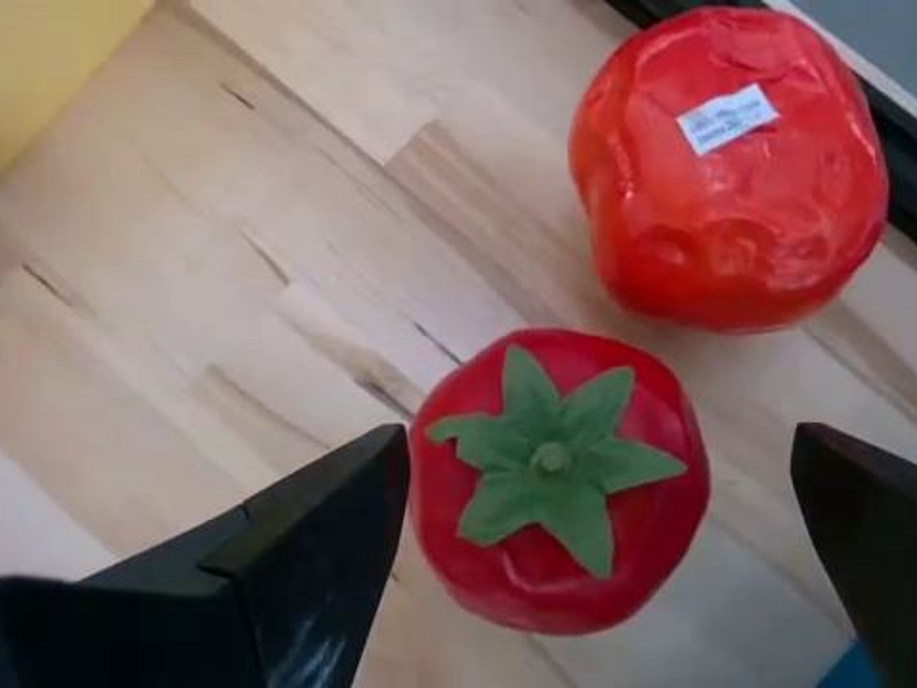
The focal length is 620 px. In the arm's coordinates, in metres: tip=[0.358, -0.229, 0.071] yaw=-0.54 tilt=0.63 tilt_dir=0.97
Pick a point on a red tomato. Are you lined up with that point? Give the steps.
Red tomato: pixel (558, 480)
Spot straight below the gripper: (600, 456)
Gap right in the image ≈ -0.008 m
Gap up in the image ≈ -0.005 m
Image right, in the arm's axes = (cos(yaw), sin(yaw)) = (cos(-0.54), sin(-0.54)) = (0.858, -0.514)
Image up, in the arm's axes = (-sin(yaw), cos(yaw)) = (0.514, 0.858)
Move = gap right * image right + gap up * image up = -0.008 * (0.858, -0.514) + (-0.005) * (0.514, 0.858) = (-0.009, 0.000) m
Target = tip + move = (0.358, -0.229) + (-0.009, 0.000) = (0.349, -0.229) m
Distance to move = sqrt((-0.009)^2 + 0.000^2) = 0.009 m
Lined up (within 0.02 m)? 0.009 < 0.02, so yes
